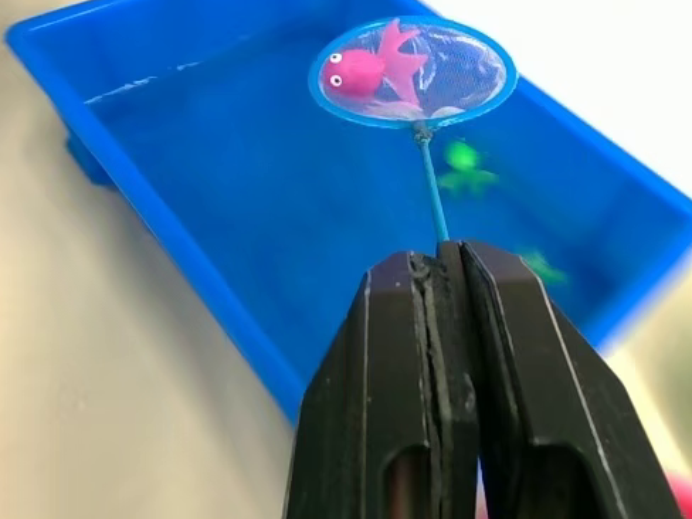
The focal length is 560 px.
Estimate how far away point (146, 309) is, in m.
0.27
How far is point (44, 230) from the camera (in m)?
0.28
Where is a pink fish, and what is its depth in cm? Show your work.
Location: (353, 74)
Opposite edges: (329, 56), (422, 63)
Size in pixels = sqrt((422 - 329)**2 + (63 - 56)**2) = 93 px
Real size ~ 3.6 cm
Depth = focal length * real size / size in pixels = 560 * 3.6 / 93 = 21.7 cm
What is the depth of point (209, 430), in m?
0.24
